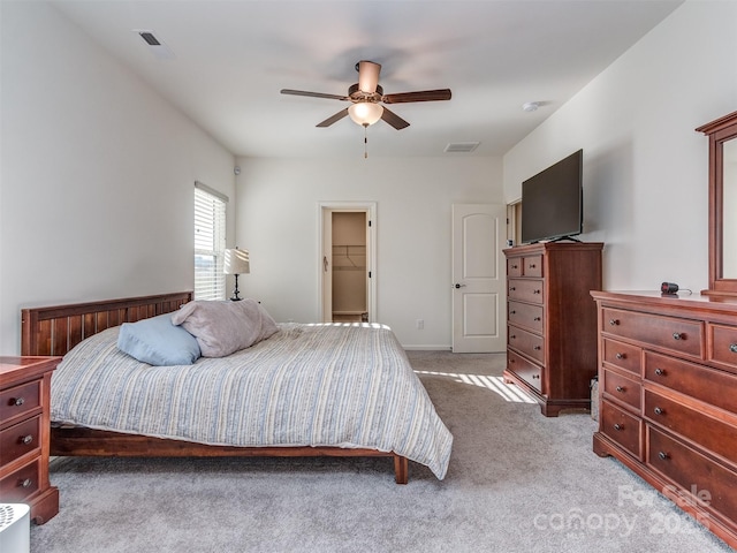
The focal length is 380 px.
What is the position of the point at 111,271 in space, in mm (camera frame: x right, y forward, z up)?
(-1844, 2734, 37)

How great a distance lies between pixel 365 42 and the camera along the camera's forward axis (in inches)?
100

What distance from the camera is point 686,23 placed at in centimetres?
222

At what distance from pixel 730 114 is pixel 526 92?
1.78 metres

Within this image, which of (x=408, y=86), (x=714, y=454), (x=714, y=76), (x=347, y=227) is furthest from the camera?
(x=347, y=227)

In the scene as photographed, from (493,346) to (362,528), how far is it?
3870mm

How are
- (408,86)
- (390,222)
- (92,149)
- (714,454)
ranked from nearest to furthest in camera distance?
(714,454), (92,149), (408,86), (390,222)

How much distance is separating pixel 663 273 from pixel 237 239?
464cm

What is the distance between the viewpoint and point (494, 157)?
5.25 m

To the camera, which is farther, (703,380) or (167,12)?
(167,12)

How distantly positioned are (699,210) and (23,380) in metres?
3.43

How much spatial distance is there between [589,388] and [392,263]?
2904 mm

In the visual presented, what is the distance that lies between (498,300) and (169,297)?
390 centimetres

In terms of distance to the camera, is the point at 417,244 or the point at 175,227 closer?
the point at 175,227

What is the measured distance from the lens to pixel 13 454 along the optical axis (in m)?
1.50

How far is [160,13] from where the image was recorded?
7.49 ft

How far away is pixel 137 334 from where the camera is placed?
2.12 m

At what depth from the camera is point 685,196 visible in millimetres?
2254

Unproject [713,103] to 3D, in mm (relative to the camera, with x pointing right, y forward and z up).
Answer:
(1871, 2070, 940)

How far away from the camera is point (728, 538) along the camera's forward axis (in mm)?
1436

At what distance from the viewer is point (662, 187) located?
243cm

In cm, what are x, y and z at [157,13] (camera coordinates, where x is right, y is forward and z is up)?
(-126, 228, 157)

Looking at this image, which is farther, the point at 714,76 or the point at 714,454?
the point at 714,76
